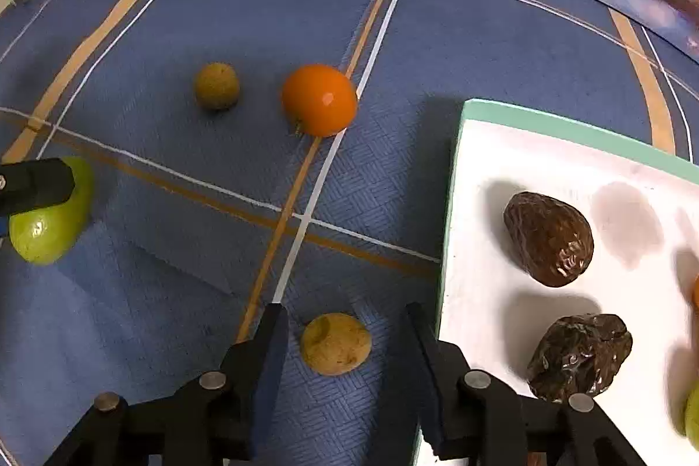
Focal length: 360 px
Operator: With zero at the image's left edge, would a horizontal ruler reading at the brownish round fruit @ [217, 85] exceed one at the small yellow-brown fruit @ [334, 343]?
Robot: no
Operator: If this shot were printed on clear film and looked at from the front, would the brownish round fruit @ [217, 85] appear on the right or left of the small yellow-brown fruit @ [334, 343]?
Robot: left
